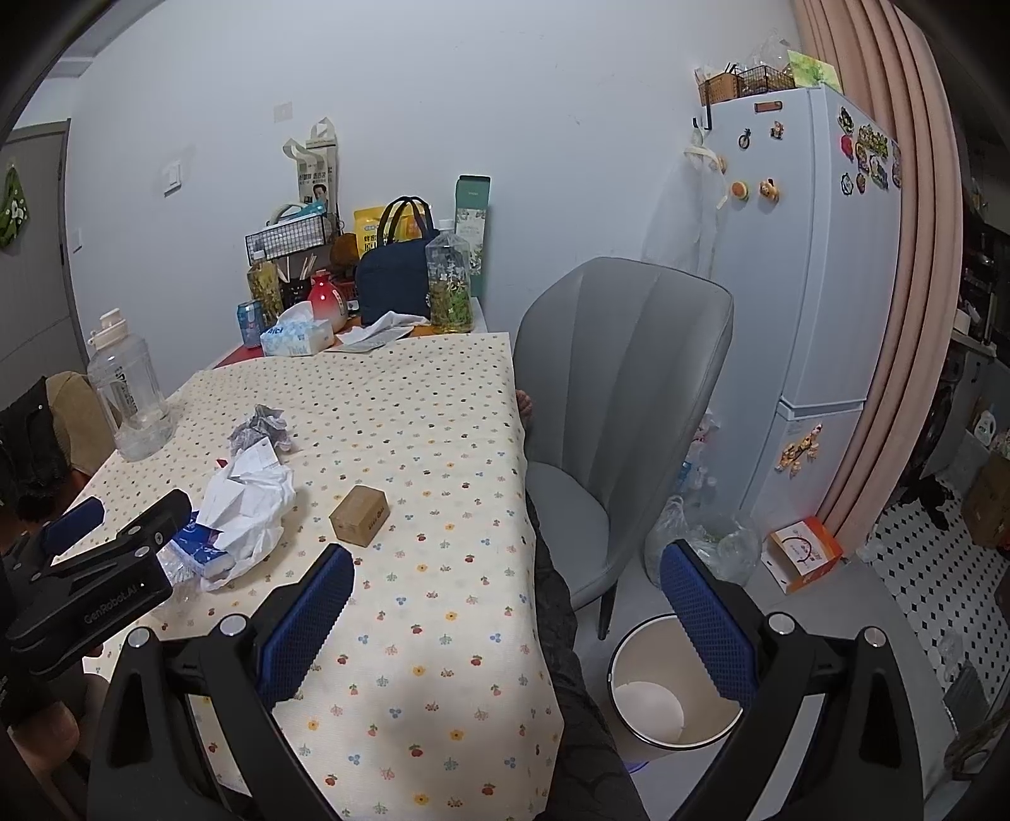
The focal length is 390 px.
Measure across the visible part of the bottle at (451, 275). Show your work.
Physical size ≈ 7.9 cm
Edges: (428, 277), (469, 275)
Size in the image = √((469 − 428)² + (277 − 275)²) = 41 px
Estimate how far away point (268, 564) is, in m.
0.272
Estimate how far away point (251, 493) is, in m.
0.270
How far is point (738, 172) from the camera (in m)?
0.761
